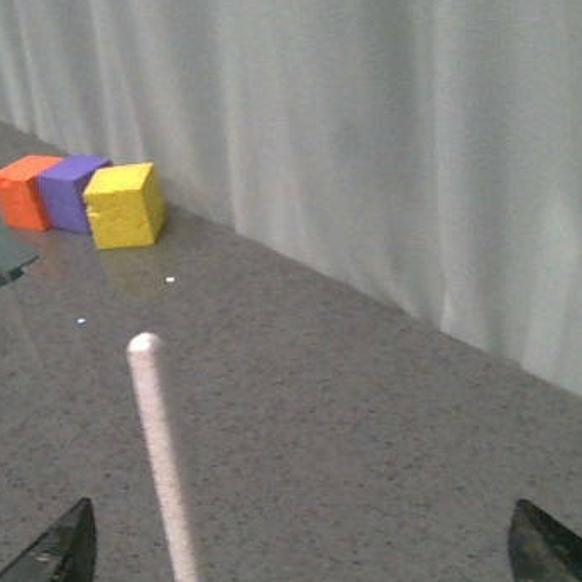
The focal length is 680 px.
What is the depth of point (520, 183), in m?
0.39
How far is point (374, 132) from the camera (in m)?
0.46
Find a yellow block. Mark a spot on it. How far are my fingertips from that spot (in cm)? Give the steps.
Where the fingertips would meet: at (288, 518), depth ≈ 10.0 cm
Yellow block: at (124, 205), depth ≈ 65.3 cm
Ahead = object depth − fingertip depth = 65.3 − 10.0 = 55.3 cm
Right of the fingertips ≈ -11.6 cm
Down from the fingertips ≈ -17.9 cm
Straight-line distance = √(ahead² + right² + down²) = √(55.3² + (-11.6)² + (-17.9)²) = 59.3 cm
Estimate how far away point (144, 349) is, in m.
0.10
